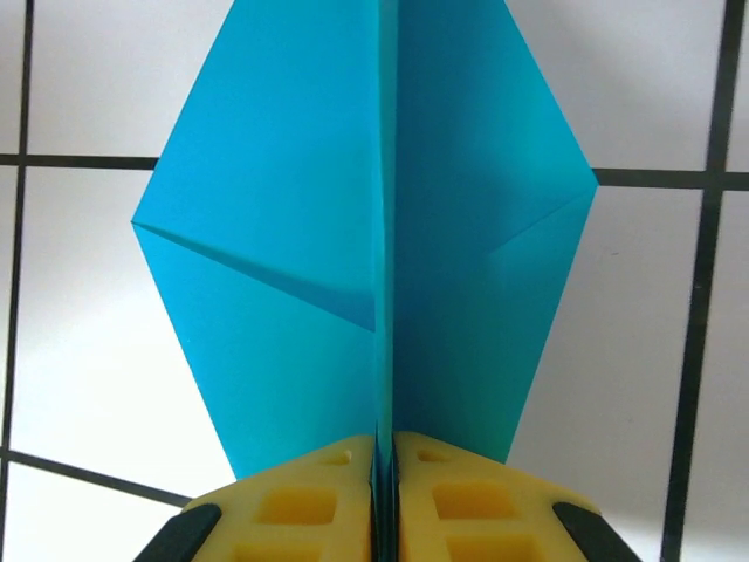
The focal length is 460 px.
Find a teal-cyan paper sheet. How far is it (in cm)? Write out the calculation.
Pixel: (363, 211)
Opposite edges: (138, 238), (578, 238)
Size in pixels = 578 − 138 = 440 px
Real size ≈ 8.8 cm
Distance from the camera = focal length × real size ÷ size in pixels = 460 × 8.8 ÷ 440 = 9.2 cm
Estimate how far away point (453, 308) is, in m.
0.09
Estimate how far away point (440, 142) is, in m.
0.09
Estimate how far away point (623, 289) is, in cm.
10.4
